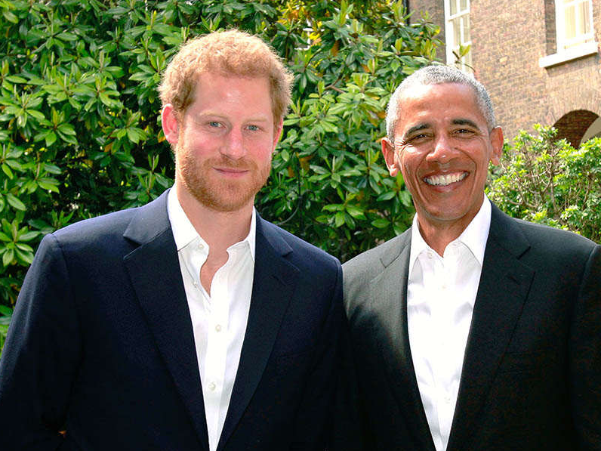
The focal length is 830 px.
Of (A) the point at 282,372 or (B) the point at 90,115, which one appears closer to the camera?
(A) the point at 282,372

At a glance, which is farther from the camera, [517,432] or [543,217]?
[543,217]

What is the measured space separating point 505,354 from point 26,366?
54.7 inches

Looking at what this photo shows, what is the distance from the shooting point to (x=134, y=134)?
4293 millimetres

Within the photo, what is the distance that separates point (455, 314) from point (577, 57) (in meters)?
13.2

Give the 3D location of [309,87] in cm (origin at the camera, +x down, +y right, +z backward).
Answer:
(-80, 5, -479)

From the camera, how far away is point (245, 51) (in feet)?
8.37

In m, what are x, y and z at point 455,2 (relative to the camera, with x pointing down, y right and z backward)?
(-4.84, 3.37, -17.87)

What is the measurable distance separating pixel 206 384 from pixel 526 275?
39.8 inches

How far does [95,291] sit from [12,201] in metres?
1.81

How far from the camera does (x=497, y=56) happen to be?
16.3m

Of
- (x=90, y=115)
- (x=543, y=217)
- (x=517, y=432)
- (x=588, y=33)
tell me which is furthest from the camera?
(x=588, y=33)

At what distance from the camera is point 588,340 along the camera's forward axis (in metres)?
2.34

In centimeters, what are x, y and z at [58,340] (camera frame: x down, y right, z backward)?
(33, -69, -238)

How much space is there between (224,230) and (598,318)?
3.74 feet

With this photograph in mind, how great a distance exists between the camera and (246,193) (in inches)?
98.9

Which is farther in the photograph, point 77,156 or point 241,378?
point 77,156

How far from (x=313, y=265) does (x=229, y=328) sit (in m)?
0.41

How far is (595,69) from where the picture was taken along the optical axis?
46.7ft

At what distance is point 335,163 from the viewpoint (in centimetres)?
429

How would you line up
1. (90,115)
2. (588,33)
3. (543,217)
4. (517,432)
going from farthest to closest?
1. (588,33)
2. (543,217)
3. (90,115)
4. (517,432)

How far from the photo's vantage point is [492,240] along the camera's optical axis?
2.62 m

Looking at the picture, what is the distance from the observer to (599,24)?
46.1 ft
